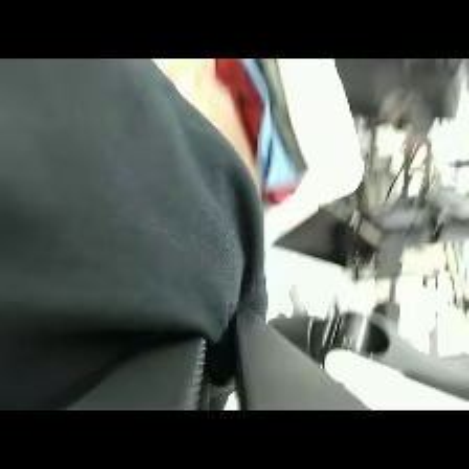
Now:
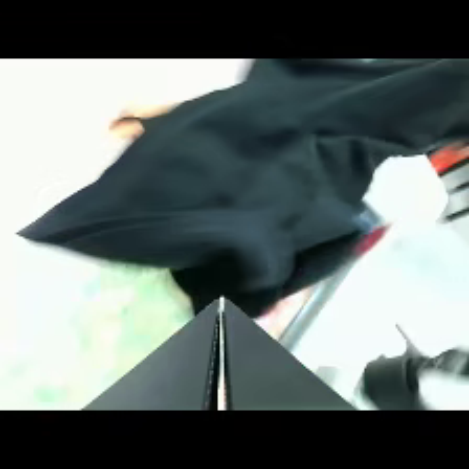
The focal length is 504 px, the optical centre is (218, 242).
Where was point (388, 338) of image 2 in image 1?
[287, 306]
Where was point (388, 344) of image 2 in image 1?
[287, 312]
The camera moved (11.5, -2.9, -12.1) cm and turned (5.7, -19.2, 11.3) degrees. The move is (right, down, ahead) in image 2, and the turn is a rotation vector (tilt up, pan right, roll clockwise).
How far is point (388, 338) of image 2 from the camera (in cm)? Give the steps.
Same point in image 1: (287, 306)
Lens distortion: small
With the camera's turn undone = (287, 306) rotated by (-5.7, 19.2, -11.3) degrees = (496, 333)
Shift in x = 496 - 388 = 108 px
Pixels from centre = 496 - 218 = 278 px
Depth = (focal length × move right - pixels from centre × move ahead) / shift = (504 × 11.5 - 278 × (-12.1)) / 108 = (5796 - (-3363.8)) / 108 = 9159.8 / 108 = 84.8 cm
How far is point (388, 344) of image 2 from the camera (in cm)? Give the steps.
Same point in image 1: (287, 312)
Lens distortion: small
With the camera's turn undone = (287, 312) rotated by (-5.7, 19.2, -11.3) degrees = (497, 340)
Shift in x = 497 - 388 = 109 px
Pixels from centre = 497 - 218 = 279 px
Depth = (focal length × move right - pixels from centre × move ahead) / shift = (504 × 11.5 - 279 × (-12.1)) / 109 = (5796 - (-3375.9)) / 109 = 9171.9 / 109 = 84.1 cm
